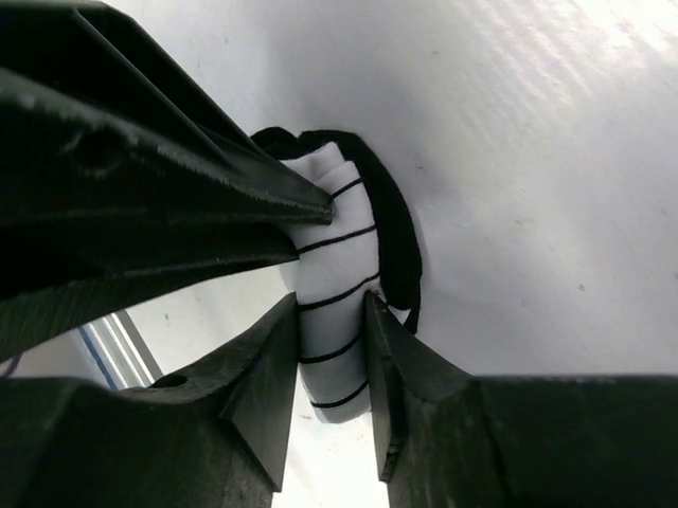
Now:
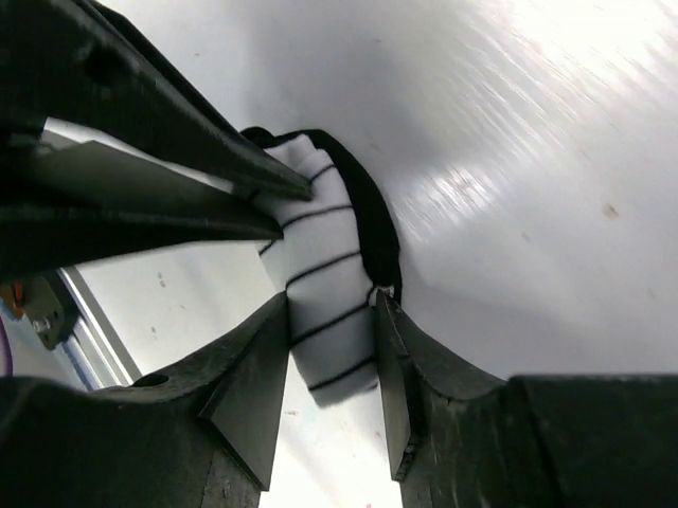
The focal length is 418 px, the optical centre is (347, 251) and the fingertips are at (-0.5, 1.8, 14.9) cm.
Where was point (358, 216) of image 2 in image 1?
[381, 236]
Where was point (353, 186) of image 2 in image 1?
[378, 203]
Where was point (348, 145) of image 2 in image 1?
[380, 154]
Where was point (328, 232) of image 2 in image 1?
[346, 260]
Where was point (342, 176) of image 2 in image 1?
[368, 192]
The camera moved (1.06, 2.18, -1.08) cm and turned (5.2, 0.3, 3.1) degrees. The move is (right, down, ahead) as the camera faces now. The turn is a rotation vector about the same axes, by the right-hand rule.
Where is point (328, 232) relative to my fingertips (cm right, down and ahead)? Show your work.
Same point in image 1: (346, 260)
Lens distortion: small
With the camera's turn undone = (346, 260) rotated by (-5.2, -0.3, -3.1) degrees = (345, 298)
Parallax in y = 298 − 232 = 66 px
Pixels from centre = 298 − 251 = 47 px
Depth = (focal length × move down − pixels from centre × move ahead) / parallax = (418 × 2.18 − 47 × (-1.08)) / 66 = (911.24 − (-50.76)) / 66 = 962 / 66 = 14.6 cm
Right of the camera = (x − centre x) × depth / focal length = (328 − 347) × 14.6 / 418 = -0.7 cm
Down from the camera = (y − centre y) × depth / focal length = (232 − 251) × 14.6 / 418 = -0.7 cm
Offset = (right, down, depth) − fingertips = (-0.7, -0.7, 14.6) − (-0.5, 1.8, 14.9) = (-0.2, -2.5, -0.3) cm
Between the fingers? no
